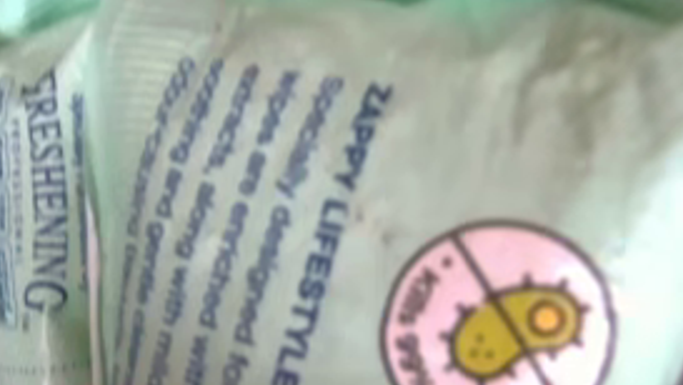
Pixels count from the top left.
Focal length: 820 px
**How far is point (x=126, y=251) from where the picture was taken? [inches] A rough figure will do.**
~3 inches.

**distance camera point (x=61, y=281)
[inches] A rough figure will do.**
~3 inches.

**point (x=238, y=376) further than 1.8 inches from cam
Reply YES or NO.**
YES.

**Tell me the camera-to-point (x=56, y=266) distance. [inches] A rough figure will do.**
~3 inches.

